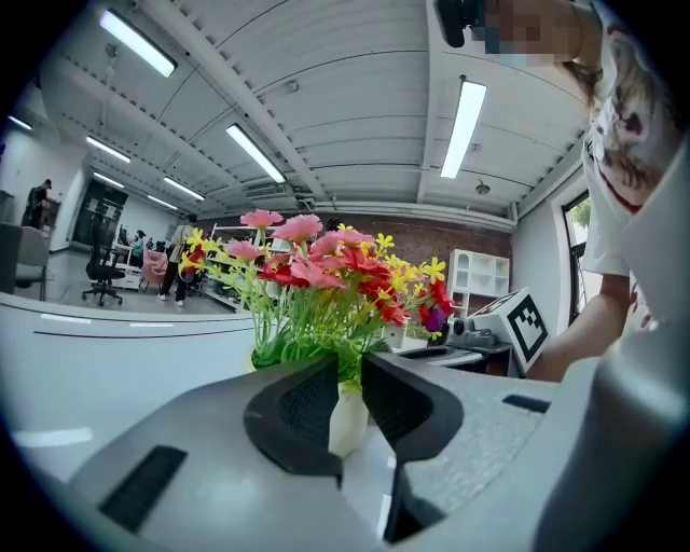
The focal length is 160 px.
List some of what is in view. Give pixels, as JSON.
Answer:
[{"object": "flowers", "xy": [325, 275]}, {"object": "white pot", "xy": [347, 422]}]

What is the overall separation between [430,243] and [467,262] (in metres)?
0.776

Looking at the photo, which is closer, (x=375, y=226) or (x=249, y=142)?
(x=249, y=142)

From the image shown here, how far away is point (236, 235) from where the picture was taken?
3.915 meters

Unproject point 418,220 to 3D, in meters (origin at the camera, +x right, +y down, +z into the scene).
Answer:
(1.436, -1.071, 3.026)

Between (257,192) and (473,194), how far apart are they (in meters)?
4.510

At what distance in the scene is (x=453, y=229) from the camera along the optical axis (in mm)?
2812

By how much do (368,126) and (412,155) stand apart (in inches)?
30.30

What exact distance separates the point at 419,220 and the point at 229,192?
196.19 inches

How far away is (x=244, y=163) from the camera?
2.635 metres

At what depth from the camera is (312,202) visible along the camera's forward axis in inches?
129.83

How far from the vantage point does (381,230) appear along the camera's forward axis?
10.510 feet

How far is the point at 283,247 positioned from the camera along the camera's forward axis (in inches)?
123.02

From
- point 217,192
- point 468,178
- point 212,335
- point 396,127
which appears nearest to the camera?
point 212,335

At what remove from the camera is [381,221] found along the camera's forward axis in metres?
3.233

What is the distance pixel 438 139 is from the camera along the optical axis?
1576 mm

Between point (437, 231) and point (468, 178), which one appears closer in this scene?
point (468, 178)

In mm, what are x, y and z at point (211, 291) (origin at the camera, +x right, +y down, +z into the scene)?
(-3615, 477, 3628)
